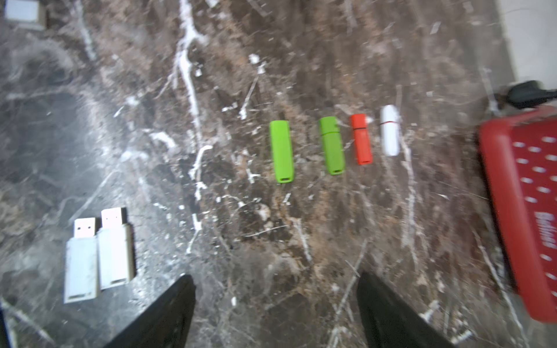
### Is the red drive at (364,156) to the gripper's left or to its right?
right

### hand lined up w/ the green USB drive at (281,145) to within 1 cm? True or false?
false

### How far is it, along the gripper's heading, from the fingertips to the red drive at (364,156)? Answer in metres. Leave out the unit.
0.146

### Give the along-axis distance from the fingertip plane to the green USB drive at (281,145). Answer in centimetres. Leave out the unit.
12.1

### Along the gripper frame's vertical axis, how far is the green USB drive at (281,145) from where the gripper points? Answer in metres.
up by 0.024

